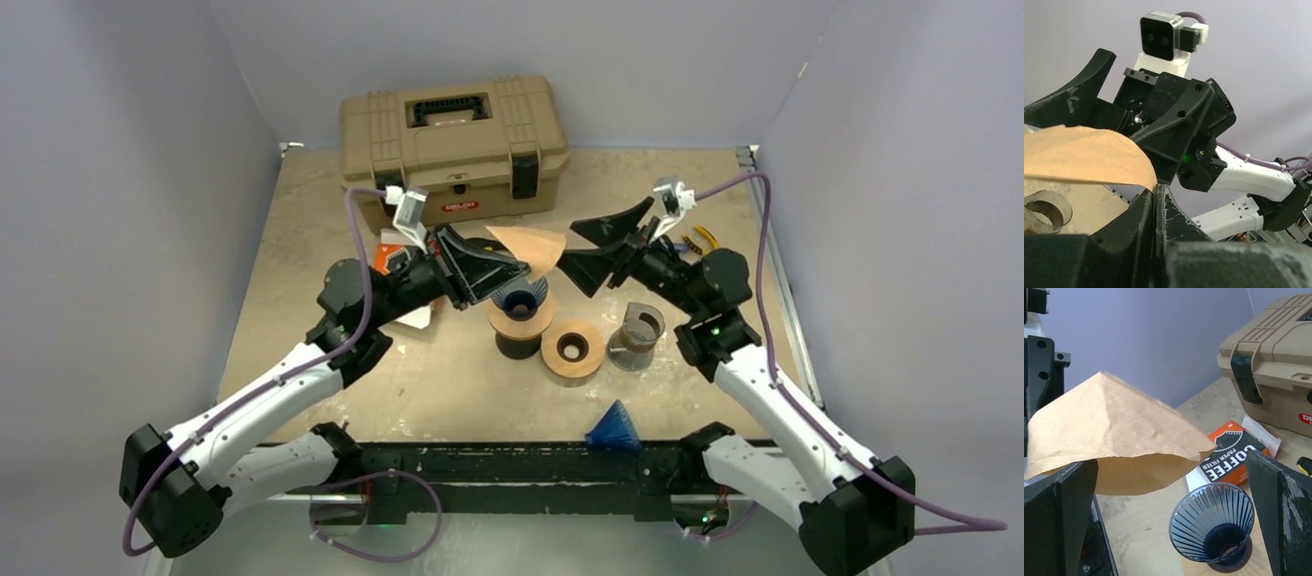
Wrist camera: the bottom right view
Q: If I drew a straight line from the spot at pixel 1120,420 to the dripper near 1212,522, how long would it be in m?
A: about 0.223 m
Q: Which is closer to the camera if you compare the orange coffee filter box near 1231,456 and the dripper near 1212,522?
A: the dripper
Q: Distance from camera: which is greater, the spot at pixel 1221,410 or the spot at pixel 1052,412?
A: the spot at pixel 1221,410
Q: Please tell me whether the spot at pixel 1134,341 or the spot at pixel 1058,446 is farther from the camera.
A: the spot at pixel 1134,341
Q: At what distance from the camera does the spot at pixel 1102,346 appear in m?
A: about 0.723 m
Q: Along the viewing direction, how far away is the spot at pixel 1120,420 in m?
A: about 0.160 m
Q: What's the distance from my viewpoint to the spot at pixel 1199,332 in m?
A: about 0.816 m
